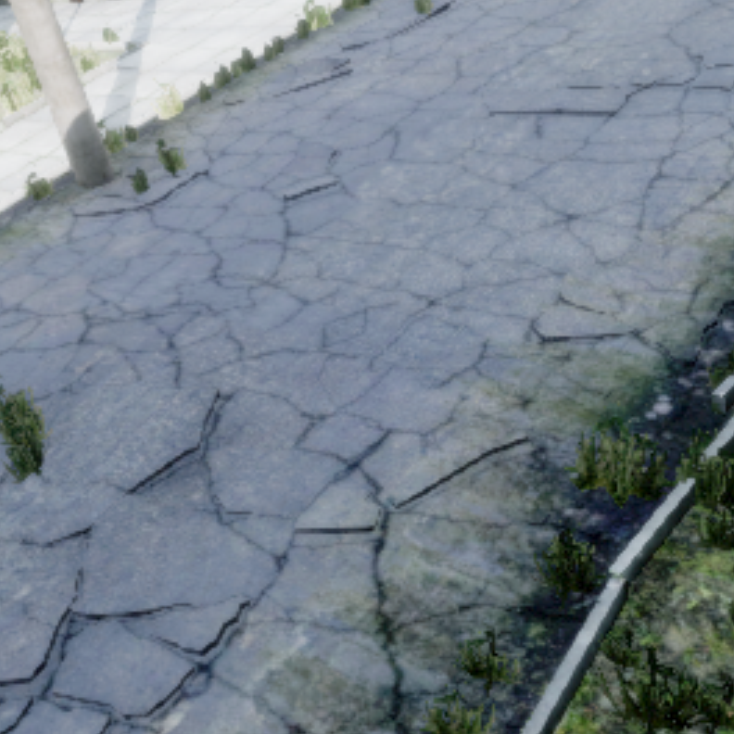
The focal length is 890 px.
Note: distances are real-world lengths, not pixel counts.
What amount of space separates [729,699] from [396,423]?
2.77 m

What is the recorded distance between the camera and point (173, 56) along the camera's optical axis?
1526cm

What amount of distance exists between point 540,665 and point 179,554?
2298mm

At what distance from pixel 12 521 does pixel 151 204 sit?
5.05m

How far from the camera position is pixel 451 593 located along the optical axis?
494 centimetres

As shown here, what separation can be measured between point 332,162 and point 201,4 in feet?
31.1

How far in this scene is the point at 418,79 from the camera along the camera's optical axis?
11.8 m

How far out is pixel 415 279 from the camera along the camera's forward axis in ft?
25.5

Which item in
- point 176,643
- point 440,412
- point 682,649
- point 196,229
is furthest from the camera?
point 196,229

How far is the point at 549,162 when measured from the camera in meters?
9.11

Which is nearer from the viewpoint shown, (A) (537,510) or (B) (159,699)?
(B) (159,699)

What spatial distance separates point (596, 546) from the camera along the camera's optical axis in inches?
200

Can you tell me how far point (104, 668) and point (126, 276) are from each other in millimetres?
4947

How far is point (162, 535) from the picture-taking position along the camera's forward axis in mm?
5628

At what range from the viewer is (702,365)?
244 inches

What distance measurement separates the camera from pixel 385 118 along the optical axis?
35.9 ft

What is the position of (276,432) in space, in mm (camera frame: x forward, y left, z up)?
(6379, 682, -489)

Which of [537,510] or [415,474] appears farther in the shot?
[415,474]

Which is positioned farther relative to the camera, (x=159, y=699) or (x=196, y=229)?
(x=196, y=229)

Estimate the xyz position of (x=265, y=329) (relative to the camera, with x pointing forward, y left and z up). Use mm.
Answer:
(7559, 900, 297)

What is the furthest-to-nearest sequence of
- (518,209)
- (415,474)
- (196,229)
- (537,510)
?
(196,229), (518,209), (415,474), (537,510)

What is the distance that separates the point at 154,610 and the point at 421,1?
37.1 ft

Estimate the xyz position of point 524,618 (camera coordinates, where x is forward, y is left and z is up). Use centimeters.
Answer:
(474, -80, -134)
